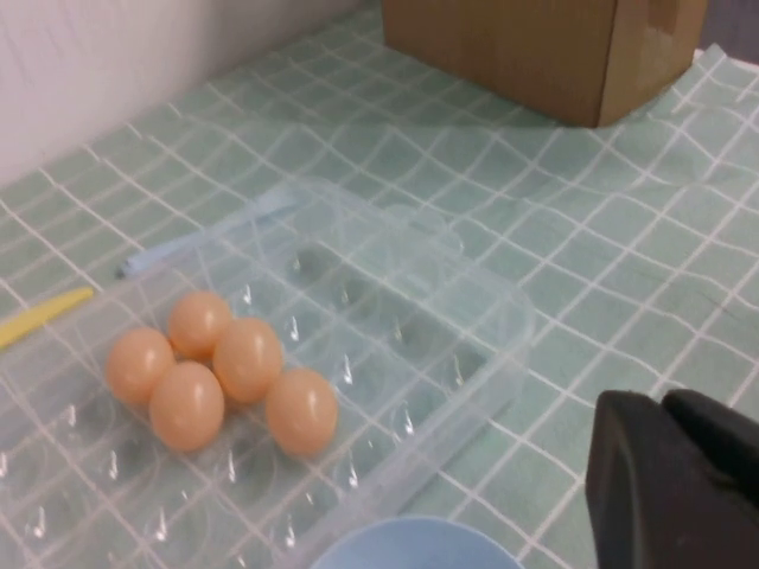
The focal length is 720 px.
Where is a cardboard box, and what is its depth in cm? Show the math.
Location: (533, 49)
Endpoints: (427, 63), (690, 63)
Size in pixels = 690 − 427 = 263 px
Physical size ≈ 26.3 cm
Distance = focal length × physical size ÷ size in pixels = 720 × 26.3 ÷ 263 = 72.0 cm
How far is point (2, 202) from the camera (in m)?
0.67
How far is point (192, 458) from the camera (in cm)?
43.7
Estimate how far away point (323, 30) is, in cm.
87.6
